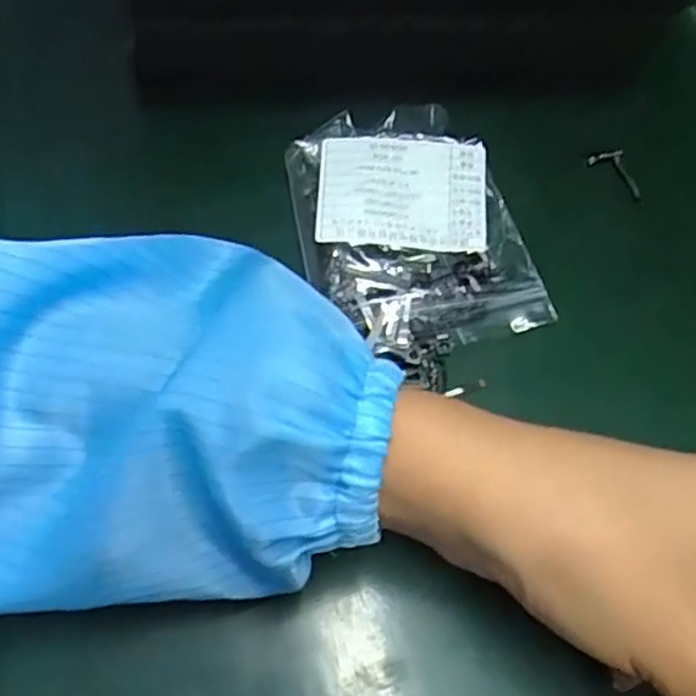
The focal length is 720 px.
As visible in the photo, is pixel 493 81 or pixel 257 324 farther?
pixel 493 81

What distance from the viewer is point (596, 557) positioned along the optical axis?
0.600ft

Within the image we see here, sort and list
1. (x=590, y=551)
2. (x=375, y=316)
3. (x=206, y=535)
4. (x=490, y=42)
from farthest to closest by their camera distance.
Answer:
(x=490, y=42), (x=375, y=316), (x=206, y=535), (x=590, y=551)

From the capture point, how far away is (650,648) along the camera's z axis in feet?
0.597

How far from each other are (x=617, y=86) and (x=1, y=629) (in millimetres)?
399

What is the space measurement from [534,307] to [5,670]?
233 mm

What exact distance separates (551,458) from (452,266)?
11.8 cm

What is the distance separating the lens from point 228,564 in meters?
0.215

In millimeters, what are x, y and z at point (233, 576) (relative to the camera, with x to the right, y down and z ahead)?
(-34, 69, 217)

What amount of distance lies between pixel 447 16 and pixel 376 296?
0.521 ft

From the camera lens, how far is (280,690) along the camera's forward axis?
0.226 metres

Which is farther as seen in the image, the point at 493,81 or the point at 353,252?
the point at 493,81

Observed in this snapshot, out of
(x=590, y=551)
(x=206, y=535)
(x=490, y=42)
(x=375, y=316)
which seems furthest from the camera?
(x=490, y=42)

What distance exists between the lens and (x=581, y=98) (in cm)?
40.8

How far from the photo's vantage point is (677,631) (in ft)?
0.593

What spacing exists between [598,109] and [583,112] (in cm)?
1.0

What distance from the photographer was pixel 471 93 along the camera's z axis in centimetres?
38.8

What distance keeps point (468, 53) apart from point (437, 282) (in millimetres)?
148

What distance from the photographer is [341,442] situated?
18.8cm

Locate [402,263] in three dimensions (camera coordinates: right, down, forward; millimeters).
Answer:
(22, -34, 292)

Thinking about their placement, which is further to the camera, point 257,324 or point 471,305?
point 471,305

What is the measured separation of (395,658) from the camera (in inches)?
9.13

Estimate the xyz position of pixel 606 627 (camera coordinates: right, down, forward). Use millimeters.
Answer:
(66, 71, 184)
